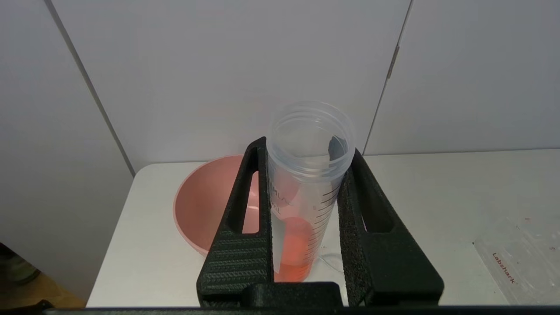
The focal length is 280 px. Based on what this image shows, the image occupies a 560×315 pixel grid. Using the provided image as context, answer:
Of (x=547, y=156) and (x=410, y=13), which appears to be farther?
(x=547, y=156)

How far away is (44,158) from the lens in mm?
460

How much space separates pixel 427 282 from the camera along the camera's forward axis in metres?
0.065

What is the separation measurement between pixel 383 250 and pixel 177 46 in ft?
1.129

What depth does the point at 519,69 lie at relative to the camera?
1.316ft

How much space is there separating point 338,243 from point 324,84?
21.8cm

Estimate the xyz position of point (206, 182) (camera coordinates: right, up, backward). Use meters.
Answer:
(-0.096, -0.037, -0.383)

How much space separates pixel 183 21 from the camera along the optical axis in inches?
12.65

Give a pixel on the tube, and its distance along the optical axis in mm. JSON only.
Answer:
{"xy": [306, 193], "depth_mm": 106}

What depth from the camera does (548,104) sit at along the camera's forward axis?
44.9 cm

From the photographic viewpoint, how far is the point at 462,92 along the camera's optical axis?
422 mm

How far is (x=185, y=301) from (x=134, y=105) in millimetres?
266

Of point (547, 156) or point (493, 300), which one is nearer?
point (493, 300)

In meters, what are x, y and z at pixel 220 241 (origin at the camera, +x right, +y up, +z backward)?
(-0.015, -0.023, -0.077)

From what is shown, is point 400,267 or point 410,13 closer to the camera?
point 400,267

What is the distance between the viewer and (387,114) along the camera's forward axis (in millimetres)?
441

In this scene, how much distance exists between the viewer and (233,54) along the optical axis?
35.3 cm

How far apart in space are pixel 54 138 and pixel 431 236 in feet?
1.893
